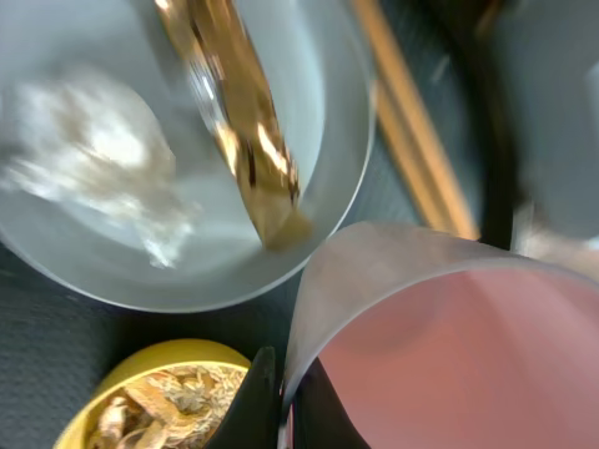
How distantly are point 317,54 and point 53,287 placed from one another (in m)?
0.169

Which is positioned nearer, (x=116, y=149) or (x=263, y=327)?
(x=116, y=149)

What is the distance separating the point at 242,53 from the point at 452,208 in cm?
14.8

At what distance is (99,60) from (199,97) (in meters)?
0.045

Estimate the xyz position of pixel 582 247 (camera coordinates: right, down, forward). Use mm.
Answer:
(198, 16, 286)

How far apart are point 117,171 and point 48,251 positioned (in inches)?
1.77

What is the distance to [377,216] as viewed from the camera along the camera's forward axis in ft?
0.753

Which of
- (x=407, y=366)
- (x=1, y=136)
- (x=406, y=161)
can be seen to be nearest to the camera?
(x=407, y=366)

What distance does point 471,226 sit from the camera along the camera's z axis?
0.811 ft

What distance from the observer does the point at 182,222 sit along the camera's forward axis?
0.196 m

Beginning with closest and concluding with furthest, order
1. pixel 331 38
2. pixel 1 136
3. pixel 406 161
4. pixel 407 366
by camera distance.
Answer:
pixel 407 366 < pixel 1 136 < pixel 331 38 < pixel 406 161

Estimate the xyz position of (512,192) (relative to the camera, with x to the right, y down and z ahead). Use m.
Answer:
(0.132, -0.020, 0.252)

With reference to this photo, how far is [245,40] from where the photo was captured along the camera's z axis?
0.158 metres

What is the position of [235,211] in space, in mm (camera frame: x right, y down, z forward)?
(-32, -7, 203)

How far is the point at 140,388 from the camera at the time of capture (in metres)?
0.195

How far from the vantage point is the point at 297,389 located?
7.4 cm

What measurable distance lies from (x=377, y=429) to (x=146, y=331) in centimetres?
13.3

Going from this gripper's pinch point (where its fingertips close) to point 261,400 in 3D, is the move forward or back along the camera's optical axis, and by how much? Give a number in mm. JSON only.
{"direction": "back", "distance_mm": 27}

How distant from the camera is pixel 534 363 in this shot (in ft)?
0.389

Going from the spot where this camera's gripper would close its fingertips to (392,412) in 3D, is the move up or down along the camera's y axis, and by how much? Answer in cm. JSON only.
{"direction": "down", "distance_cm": 2.5}

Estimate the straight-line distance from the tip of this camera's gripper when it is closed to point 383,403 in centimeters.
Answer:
5.1

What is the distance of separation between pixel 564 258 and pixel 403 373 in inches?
8.33

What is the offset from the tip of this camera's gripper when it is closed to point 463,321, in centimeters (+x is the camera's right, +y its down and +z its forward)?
(5.7, -0.2, 4.0)

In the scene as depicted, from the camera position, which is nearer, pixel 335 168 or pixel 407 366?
pixel 407 366

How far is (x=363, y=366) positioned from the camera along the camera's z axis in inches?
5.38

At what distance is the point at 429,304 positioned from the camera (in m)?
0.139
